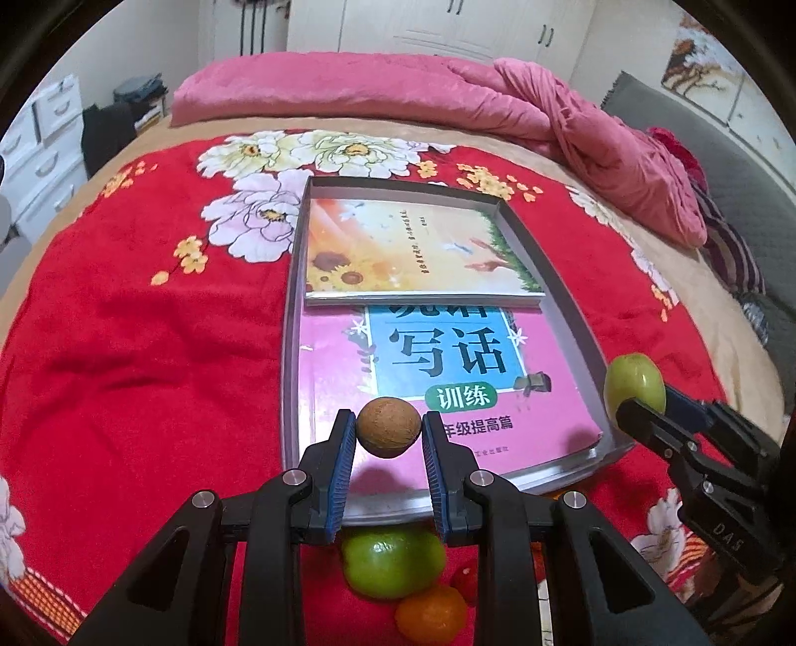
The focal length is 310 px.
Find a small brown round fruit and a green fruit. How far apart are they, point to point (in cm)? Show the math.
Small brown round fruit: at (389, 434), depth ≈ 11.1 cm
Green fruit: at (635, 380), depth ≈ 12.4 cm
Gap across the image ≈ 13.0 cm
Depth gap = 12.4 − 11.1 = 1.3 cm
Straight-line distance = √(gap across the image² + depth gap²) = √(13.0² + 1.3²) = 13.1 cm
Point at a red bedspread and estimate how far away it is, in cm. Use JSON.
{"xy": [140, 358], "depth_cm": 16.5}
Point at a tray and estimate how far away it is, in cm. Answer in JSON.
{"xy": [572, 318], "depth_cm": 23.2}
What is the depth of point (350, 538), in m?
0.123
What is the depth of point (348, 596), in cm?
11.8
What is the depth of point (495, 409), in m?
0.193
